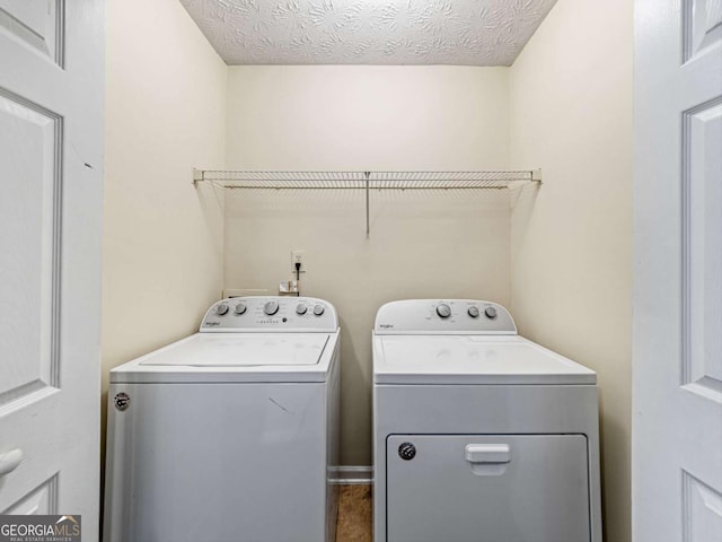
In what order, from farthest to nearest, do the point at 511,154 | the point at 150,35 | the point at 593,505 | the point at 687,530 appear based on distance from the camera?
the point at 511,154, the point at 150,35, the point at 593,505, the point at 687,530

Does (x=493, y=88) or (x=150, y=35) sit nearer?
(x=150, y=35)

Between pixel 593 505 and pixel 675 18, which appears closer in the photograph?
pixel 675 18

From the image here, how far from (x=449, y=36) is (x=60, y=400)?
2.10 metres

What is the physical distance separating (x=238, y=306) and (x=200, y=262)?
303mm

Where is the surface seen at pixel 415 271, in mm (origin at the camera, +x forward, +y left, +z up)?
(1906, -329, -3)

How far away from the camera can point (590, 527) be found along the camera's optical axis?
0.98 m

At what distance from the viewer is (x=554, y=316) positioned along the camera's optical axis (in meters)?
1.47

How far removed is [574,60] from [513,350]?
1238mm

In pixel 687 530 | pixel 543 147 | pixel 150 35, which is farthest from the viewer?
pixel 543 147

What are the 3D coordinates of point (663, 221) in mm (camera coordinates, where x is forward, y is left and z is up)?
(636, -607, 98)

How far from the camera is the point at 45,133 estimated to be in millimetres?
636

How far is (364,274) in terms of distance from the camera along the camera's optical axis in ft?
6.26

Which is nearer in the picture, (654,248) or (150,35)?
(654,248)

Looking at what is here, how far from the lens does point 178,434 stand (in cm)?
96

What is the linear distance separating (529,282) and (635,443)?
3.47ft

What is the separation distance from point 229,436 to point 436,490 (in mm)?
659

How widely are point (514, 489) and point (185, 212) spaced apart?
173 centimetres

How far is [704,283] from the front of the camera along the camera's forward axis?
1.85 feet

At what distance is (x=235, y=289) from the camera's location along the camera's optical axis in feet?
6.23

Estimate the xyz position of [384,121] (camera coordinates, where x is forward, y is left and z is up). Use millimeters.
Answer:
(1898, -138, 895)

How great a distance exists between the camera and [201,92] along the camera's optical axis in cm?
166

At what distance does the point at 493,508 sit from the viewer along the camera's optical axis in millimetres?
989
